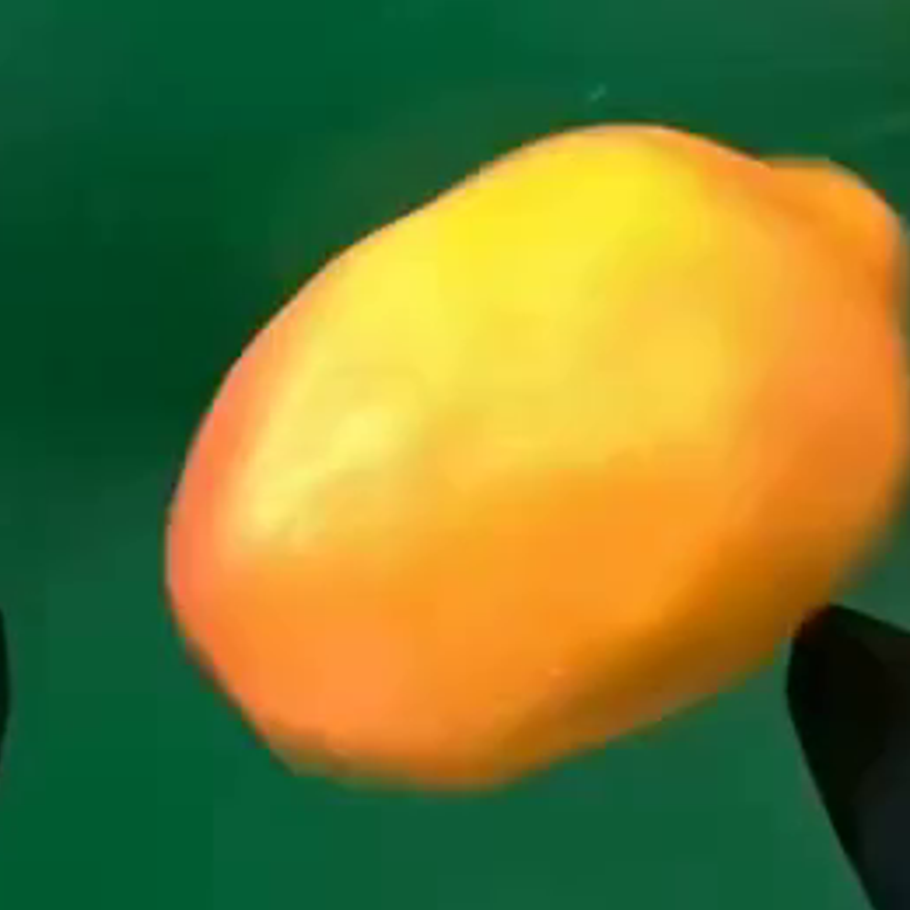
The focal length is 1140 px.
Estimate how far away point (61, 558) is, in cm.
14.1
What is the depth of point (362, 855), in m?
0.16
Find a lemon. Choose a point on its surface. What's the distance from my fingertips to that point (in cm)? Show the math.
Where the fingertips would meet: pixel (434, 677), depth ≈ 10.9 cm
Lemon: pixel (554, 449), depth ≈ 9.0 cm
Forward = object depth - fingertip depth = 9.0 - 10.9 = -1.9 cm
Right of the fingertips ≈ 0.8 cm
Down from the fingertips ≈ -2.1 cm
Straight-line distance = sqrt(forward^2 + right^2 + down^2) = sqrt((-1.9)^2 + 0.8^2 + (-2.1)^2) = 2.9 cm
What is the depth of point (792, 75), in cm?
12.7
